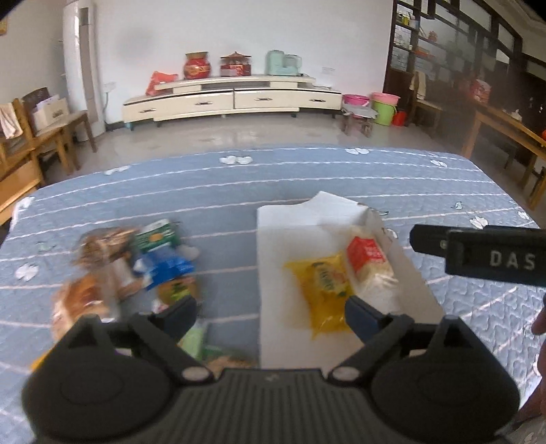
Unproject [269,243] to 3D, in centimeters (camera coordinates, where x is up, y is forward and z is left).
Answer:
(-0.2, 33.2, 0.3)

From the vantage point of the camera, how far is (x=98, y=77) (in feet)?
5.827

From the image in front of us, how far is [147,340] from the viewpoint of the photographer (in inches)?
2.88

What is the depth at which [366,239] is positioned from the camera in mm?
308

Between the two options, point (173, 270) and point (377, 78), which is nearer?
point (173, 270)

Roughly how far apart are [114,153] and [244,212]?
6.617 ft

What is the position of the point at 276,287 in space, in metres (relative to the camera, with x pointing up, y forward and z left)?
(-0.050, 0.280, -0.006)

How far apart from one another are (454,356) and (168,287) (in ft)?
0.850

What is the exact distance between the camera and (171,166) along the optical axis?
0.492m

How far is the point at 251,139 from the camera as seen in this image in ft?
6.227

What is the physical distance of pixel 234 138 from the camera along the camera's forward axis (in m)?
1.919

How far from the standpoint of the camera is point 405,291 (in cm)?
25.6

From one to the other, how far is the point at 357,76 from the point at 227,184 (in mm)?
2805

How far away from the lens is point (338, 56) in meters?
2.182

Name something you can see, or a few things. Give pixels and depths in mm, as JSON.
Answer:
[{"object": "loose snacks", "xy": [167, 264], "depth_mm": 259}, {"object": "white box", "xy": [273, 273], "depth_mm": 294}, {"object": "red-labelled packet", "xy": [370, 266], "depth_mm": 276}, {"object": "yellow packet", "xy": [322, 283], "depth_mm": 232}]

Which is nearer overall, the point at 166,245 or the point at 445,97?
the point at 166,245

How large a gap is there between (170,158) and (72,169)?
1.695 metres

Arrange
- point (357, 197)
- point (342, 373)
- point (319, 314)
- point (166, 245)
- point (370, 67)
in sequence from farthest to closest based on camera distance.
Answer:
point (370, 67)
point (357, 197)
point (166, 245)
point (319, 314)
point (342, 373)
